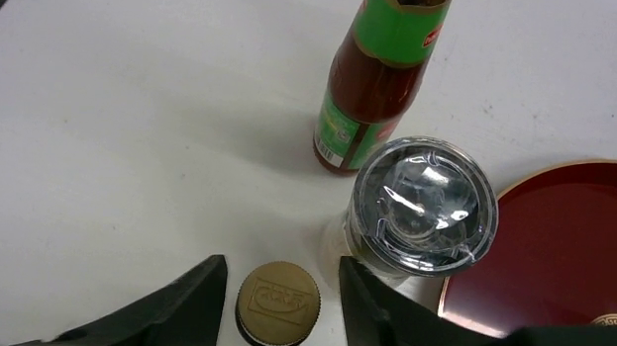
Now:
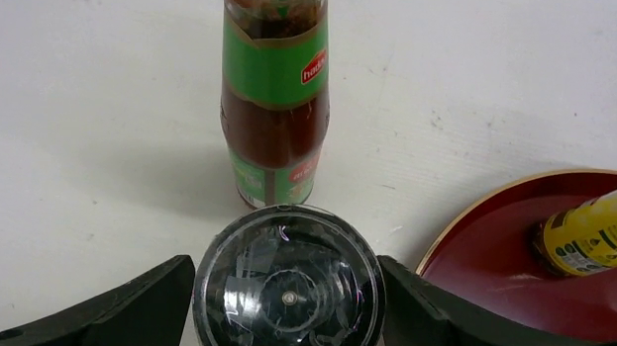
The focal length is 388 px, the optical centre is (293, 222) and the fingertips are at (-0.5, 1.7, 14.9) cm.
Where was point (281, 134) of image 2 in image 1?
[386, 92]
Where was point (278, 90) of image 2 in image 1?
[401, 50]
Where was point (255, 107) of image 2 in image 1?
[376, 63]
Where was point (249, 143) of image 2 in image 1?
[357, 97]
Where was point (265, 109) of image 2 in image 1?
[385, 65]
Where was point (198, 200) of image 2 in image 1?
[277, 155]
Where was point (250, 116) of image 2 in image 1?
[367, 71]
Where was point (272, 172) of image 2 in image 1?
[367, 126]
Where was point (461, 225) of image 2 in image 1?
[505, 199]
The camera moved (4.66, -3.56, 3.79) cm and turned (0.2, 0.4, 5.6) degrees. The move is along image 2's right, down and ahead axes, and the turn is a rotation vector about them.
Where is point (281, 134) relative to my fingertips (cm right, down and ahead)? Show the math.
Match in image 1: (386, 92)
Lens distortion: small
Corrected for the turn = (386, 92) rotated by (-0.2, -0.4, -5.6) degrees = (370, 85)
Shift in x = 370 - 281 = 89 px
Pixels from centre = 370 - 293 = 77 px
Depth = (focal length * move right - pixels from centre * move ahead) / shift = (388 * 4.66 - 77 * 3.79) / 89 = (1808.08 - 291.83) / 89 = 1516.25 / 89 = 17.0 cm
Right of the camera = (x - centre x) * depth / focal length = (281 - 293) * 17.0 / 388 = -0.5 cm
Down from the camera = (y - centre y) * depth / focal length = (134 - 222) * 17.0 / 388 = -3.9 cm
Offset = (right, down, depth) - fingertips = (-0.5, -3.9, 17.0) - (-0.5, 1.7, 14.9) = (0.0, -5.6, 2.1) cm
Between the fingers? no
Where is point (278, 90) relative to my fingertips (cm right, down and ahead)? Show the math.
Match in image 1: (401, 50)
Lens distortion: small
Corrected for the turn = (401, 50) rotated by (-0.2, -0.4, -5.6) degrees = (381, 42)
Shift in x = 381 - 278 = 103 px
Pixels from centre = 381 - 293 = 88 px
Depth = (focal length * move right - pixels from centre * move ahead) / shift = (388 * 4.66 - 88 * 3.79) / 103 = (1808.08 - 333.52) / 103 = 1474.56 / 103 = 14.3 cm
Right of the camera = (x - centre x) * depth / focal length = (278 - 293) * 14.3 / 388 = -0.6 cm
Down from the camera = (y - centre y) * depth / focal length = (90 - 222) * 14.3 / 388 = -4.9 cm
Offset = (right, down, depth) - fingertips = (-0.6, -4.9, 14.3) - (-0.5, 1.7, 14.9) = (-0.1, -6.6, -0.6) cm
Between the fingers? no
